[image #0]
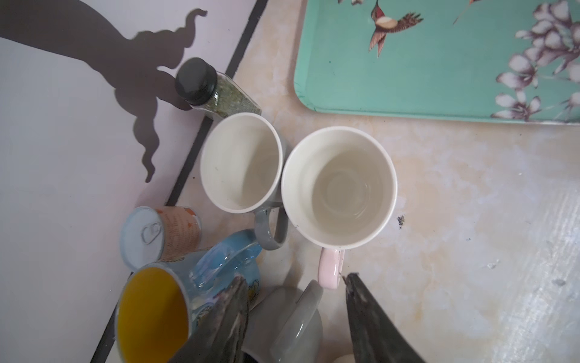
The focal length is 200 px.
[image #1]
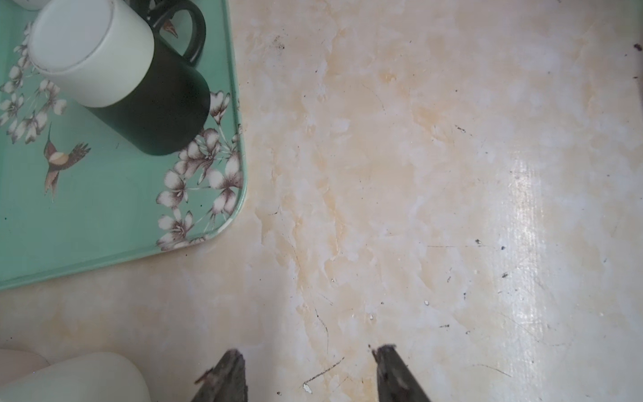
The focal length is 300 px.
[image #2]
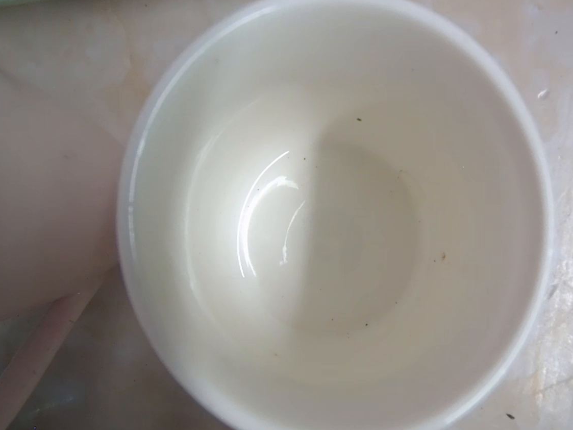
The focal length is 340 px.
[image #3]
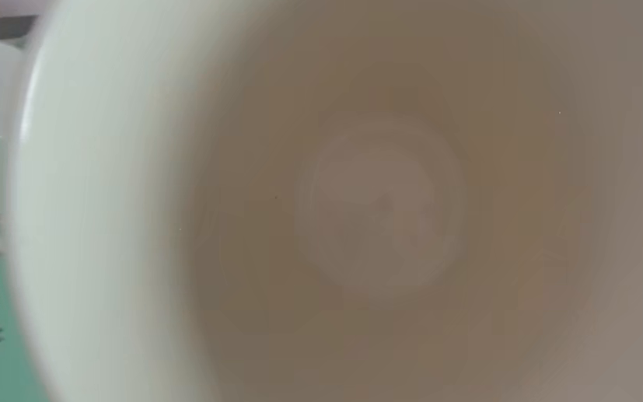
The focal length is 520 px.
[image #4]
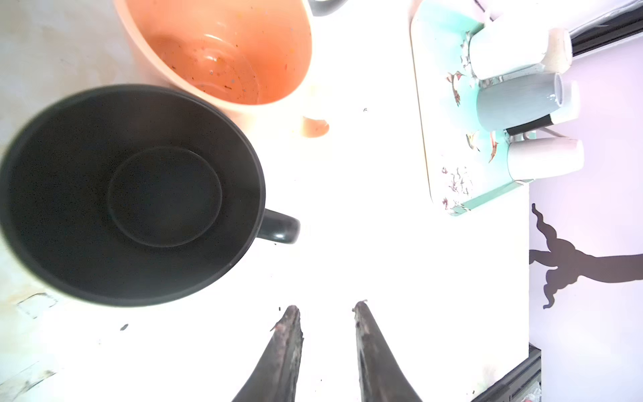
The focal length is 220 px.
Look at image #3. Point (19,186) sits 59 mm from the camera.
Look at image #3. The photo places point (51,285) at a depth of 62 mm.
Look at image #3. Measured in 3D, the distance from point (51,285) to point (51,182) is 11 mm.
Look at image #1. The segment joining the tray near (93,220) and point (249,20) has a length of 235 mm.
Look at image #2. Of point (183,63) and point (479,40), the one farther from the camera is point (479,40).
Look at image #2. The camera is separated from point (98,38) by 184 mm.
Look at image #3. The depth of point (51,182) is 63 mm.
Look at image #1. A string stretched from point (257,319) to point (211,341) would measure 41 mm.
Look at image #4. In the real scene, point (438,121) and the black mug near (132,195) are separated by 382 mm, point to point.
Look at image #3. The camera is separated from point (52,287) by 62 mm.
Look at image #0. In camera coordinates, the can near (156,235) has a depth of 247 mm.
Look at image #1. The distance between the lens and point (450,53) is 255 mm.
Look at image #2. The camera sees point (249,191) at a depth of 117 mm.
